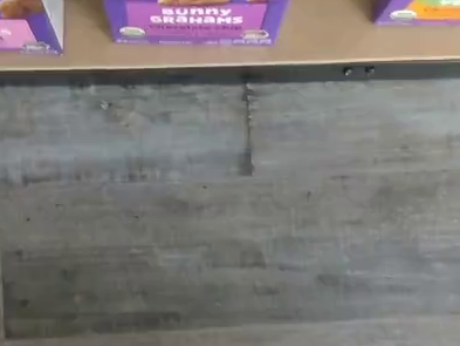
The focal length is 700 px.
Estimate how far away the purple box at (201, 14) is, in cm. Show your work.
Actual span ≈ 13.7 cm
Edge pixels: (108, 14), (285, 14)
Apparent span = 285 − 108 = 177 px
Depth = focal length × actual span ÷ apparent span = 700 × 13.7 ÷ 177 = 54.2 cm
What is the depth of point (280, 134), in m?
0.68
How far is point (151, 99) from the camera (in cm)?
67.7
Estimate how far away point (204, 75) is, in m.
0.68
